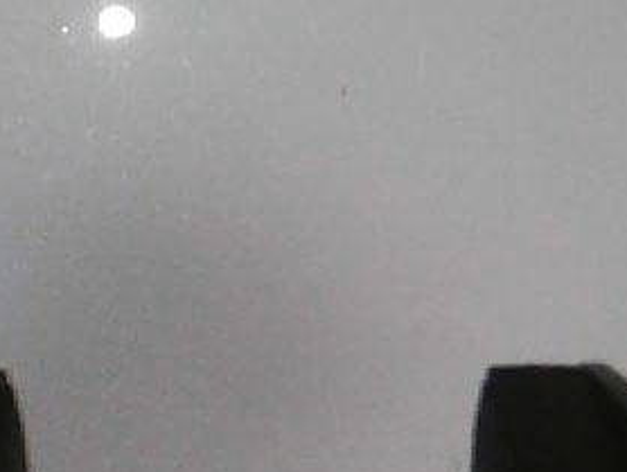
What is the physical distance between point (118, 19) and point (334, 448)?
19.1 cm

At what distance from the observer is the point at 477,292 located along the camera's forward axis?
41.8 centimetres

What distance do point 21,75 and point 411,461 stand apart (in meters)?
0.210

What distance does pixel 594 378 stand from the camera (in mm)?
110

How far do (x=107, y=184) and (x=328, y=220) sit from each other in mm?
86

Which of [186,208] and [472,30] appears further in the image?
[472,30]

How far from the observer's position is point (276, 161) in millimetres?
431

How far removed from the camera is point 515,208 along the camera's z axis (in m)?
0.430

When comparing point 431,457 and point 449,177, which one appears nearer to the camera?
point 431,457

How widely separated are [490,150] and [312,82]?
7.4 cm

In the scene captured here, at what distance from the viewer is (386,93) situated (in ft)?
1.453

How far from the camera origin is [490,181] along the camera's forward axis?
1.421 feet

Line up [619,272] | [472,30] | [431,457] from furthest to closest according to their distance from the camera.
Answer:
[472,30] > [619,272] > [431,457]

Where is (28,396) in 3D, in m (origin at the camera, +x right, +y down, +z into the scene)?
(-0.102, 0.057, 0.395)

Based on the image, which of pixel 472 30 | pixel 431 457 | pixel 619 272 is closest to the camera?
pixel 431 457

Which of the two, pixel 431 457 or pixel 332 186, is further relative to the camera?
pixel 332 186

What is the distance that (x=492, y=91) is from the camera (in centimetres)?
44.6

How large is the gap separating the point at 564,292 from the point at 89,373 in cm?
17.6

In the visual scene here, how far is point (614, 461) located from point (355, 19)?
37.0cm

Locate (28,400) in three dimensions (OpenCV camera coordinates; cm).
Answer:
(-10.2, 5.9, 39.5)

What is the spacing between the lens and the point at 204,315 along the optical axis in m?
0.409

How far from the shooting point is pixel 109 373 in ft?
1.312

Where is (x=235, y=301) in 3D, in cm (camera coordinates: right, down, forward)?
(-2.9, 2.4, 41.2)
